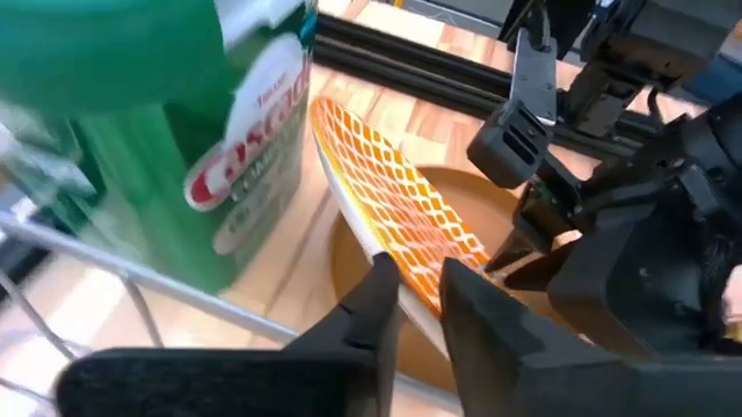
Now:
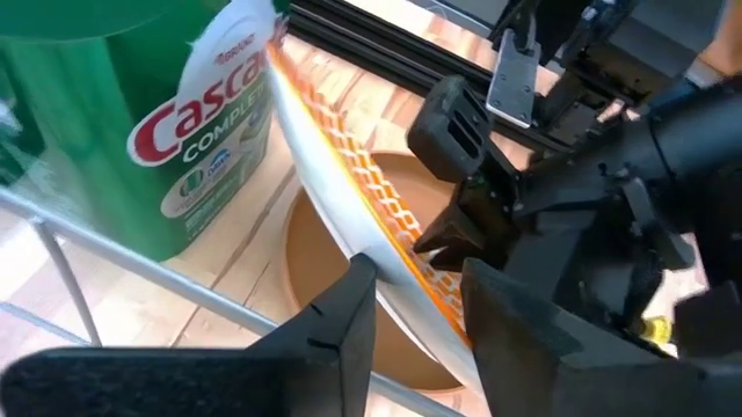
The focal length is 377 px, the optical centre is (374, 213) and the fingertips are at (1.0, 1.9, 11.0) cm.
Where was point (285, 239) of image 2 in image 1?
[330, 267]
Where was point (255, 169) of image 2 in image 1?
[292, 197]
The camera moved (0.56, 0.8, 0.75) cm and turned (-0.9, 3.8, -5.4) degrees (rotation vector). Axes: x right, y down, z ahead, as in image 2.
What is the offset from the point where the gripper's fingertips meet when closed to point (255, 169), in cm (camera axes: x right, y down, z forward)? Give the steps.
Same point in image 1: (292, 197)
Lens distortion: small
Without the rotation = (292, 197) rotated by (0.9, -3.8, 5.4) degrees = (268, 182)
Parallax in x = 268 − 255 = 13 px
Pixels from centre = 268 − 374 = -106 px
Depth = (focal length × move right − pixels from centre × move ahead) ÷ parallax = (377 × 0.56 − (-106) × 0.75) ÷ 13 = (211.12 − (-79.5)) ÷ 13 = 290.62 ÷ 13 = 22.4 cm
Right of the camera = (x − centre x) × depth ÷ focal length = (255 − 374) × 22.4 ÷ 377 = -7.1 cm
Down from the camera = (y − centre y) × depth ÷ focal length = (169 − 213) × 22.4 ÷ 377 = -2.6 cm
Offset = (right, down, depth) − fingertips = (-7.1, -2.6, 22.4) − (1.0, 1.9, 11.0) = (-8.1, -4.5, 11.4) cm
Between the fingers? no
